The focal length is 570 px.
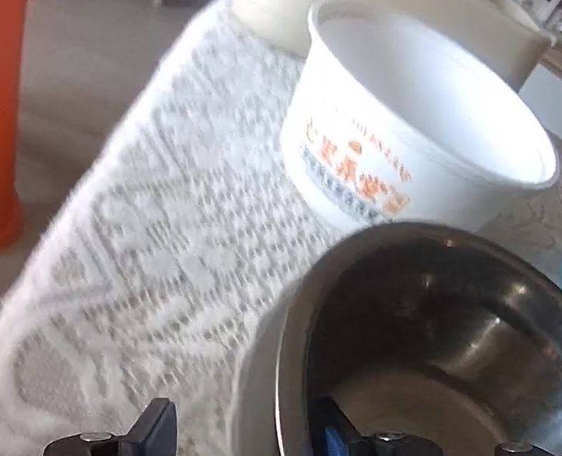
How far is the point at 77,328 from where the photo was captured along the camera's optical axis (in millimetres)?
188

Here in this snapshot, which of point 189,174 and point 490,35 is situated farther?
point 490,35

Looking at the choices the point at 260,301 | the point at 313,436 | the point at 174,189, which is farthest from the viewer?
the point at 174,189

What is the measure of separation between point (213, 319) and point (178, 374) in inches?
1.18

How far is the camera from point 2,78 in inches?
20.37

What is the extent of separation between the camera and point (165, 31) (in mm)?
1210

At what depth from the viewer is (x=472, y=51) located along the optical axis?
394 mm

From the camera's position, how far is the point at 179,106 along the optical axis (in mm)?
303

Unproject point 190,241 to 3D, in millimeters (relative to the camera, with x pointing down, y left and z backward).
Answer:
(6, 38, -240)

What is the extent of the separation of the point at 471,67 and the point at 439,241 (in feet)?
0.572

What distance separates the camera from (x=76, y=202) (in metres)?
0.232

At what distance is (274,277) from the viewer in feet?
0.809

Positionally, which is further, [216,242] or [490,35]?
[490,35]

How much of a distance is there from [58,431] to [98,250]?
78 millimetres

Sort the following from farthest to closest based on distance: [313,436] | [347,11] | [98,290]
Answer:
[347,11] → [98,290] → [313,436]

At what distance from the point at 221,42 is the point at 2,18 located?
9.77 inches

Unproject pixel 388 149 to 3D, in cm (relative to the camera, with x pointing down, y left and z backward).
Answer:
(-3.3, -4.5, -23.4)

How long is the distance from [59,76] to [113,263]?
0.865 metres

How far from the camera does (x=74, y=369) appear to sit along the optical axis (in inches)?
6.96

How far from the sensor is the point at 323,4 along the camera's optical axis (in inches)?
10.89

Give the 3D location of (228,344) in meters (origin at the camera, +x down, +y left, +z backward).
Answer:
(0.044, 0.019, -0.212)

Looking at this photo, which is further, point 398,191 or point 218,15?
point 218,15

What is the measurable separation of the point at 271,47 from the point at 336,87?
17.9cm
